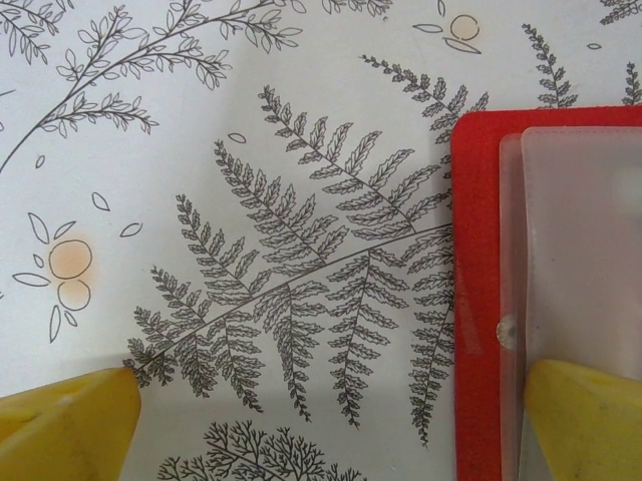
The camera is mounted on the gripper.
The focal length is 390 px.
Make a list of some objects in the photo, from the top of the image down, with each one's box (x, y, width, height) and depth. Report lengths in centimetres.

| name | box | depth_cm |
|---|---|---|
| red felt mat | [451, 106, 191, 375] | 9.8 |
| clear plastic pouch | [498, 127, 144, 354] | 9.2 |

